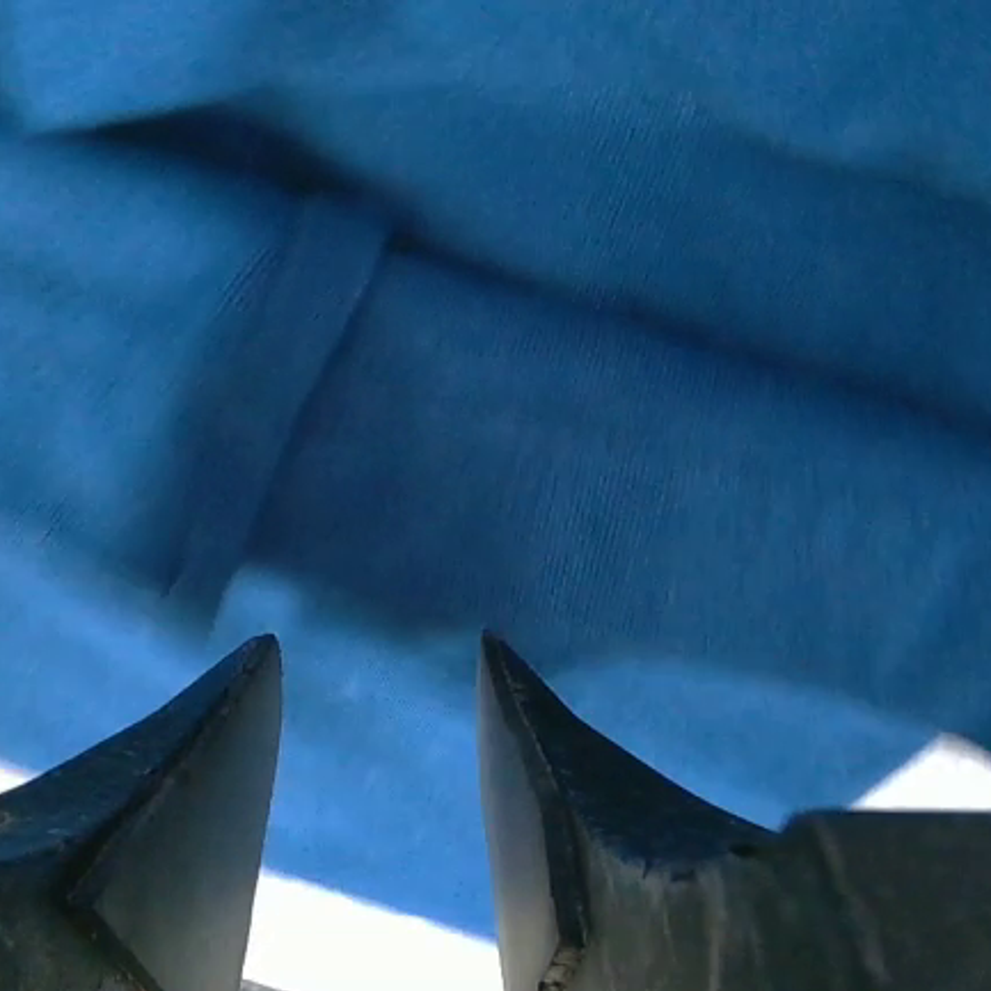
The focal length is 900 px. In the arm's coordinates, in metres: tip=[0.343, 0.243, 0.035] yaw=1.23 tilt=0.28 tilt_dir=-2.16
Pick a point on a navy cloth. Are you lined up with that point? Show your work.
Navy cloth: at (667, 344)
Going straight down, the gripper lands at: (375, 656)
Gap right in the picture ≈ 0.034 m
Gap up in the picture ≈ 0.062 m
Picture right, in the arm's axes = (cos(yaw), sin(yaw)) = (cos(1.23), sin(1.23)) = (0.334, 0.942)
Picture up, in the arm's axes = (-sin(yaw), cos(yaw)) = (-0.942, 0.334)
Move = gap right * picture right + gap up * picture up = 0.034 * (0.334, 0.942) + 0.062 * (-0.942, 0.334) = (-0.047, 0.053) m
Target = tip + move = (0.343, 0.243) + (-0.047, 0.053) = (0.296, 0.296) m
Length of the move = sqrt((-0.047)^2 + 0.053^2) = 0.071 m
Lined up (within 0.02 m)? 0.071 >= 0.02, so no
